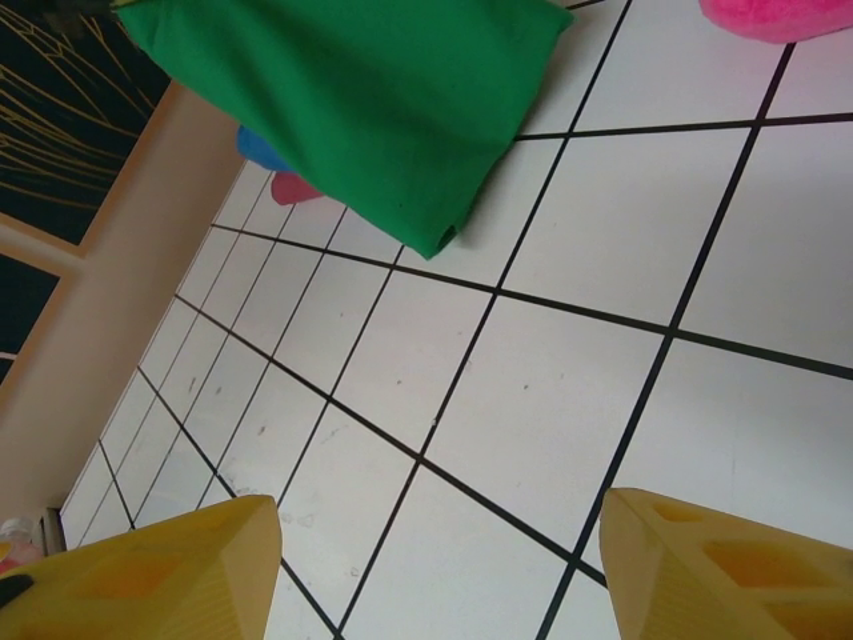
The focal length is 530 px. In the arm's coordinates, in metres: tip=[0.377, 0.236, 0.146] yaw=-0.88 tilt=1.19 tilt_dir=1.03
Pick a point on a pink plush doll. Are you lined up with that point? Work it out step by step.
Pink plush doll: pixel (771, 20)
Going straight down, the gripper lands at: (688, 595)
Error right in the picture ≈ 0.100 m
Error up in the picture ≈ 0.193 m
Picture right, in the arm's axes = (cos(yaw), sin(yaw)) = (cos(-0.88), sin(-0.88)) = (0.637, -0.771)
Picture up, in the arm's axes = (-sin(yaw), cos(yaw)) = (0.771, 0.637)
Move = error right * picture right + error up * picture up = 0.100 * (0.637, -0.771) + 0.193 * (0.771, 0.637) = (0.213, 0.046) m
Goal = tip + move = (0.377, 0.236) + (0.213, 0.046) = (0.590, 0.282) m
Distance to move = sqrt(0.213^2 + 0.046^2) = 0.218 m
Lined up (within 0.02 m)? 0.218 >= 0.02, so no
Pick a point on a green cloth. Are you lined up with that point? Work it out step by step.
Green cloth: pixel (392, 100)
Going straight down, the gripper lands at: (688, 595)
Error right in the picture ≈ -0.067 m
Error up in the picture ≈ 0.254 m
Picture right, in the arm's axes = (cos(yaw), sin(yaw)) = (cos(-0.88), sin(-0.88)) = (0.637, -0.771)
Picture up, in the arm's axes = (-sin(yaw), cos(yaw)) = (0.771, 0.637)
Move = error right * picture right + error up * picture up = -0.067 * (0.637, -0.771) + 0.254 * (0.771, 0.637) = (0.153, 0.213) m
Goal = tip + move = (0.377, 0.236) + (0.153, 0.213) = (0.530, 0.449) m
Distance to move = sqrt(0.153^2 + 0.213^2) = 0.262 m
Lined up (within 0.02 m)? 0.262 >= 0.02, so no
